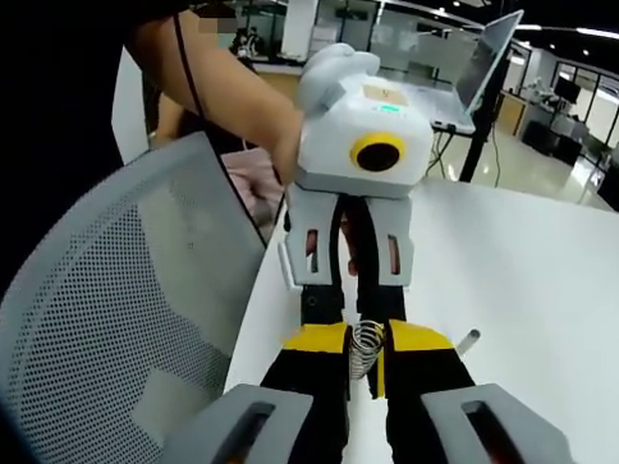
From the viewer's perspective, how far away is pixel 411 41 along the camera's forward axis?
411.5 cm

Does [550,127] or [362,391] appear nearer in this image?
[362,391]

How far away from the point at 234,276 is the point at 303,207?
180 mm

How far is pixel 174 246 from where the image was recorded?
0.763ft

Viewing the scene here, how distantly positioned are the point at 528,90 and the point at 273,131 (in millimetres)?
5954

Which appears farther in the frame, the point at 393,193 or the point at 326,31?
the point at 326,31

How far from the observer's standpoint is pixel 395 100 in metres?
0.120

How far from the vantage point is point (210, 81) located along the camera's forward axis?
0.226 metres

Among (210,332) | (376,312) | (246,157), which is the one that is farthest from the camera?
(246,157)

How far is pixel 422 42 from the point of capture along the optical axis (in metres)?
4.040

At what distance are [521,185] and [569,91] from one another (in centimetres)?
273.4

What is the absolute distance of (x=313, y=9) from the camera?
4.116m

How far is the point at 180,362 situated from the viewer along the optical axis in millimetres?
209

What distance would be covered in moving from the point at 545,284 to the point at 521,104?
502.4cm

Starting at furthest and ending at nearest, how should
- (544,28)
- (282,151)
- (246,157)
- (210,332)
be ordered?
(544,28) > (246,157) > (210,332) > (282,151)

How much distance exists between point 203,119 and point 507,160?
12.645ft

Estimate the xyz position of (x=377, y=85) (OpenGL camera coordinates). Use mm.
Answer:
(34, 78, -126)

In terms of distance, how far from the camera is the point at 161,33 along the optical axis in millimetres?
198

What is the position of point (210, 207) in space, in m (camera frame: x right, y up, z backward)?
(-0.109, 0.024, -0.281)

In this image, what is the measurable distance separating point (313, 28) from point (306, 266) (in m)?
5.997

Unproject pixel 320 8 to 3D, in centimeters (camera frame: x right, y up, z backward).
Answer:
(-0.8, 454.4, -417.5)

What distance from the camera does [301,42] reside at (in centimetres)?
456.2
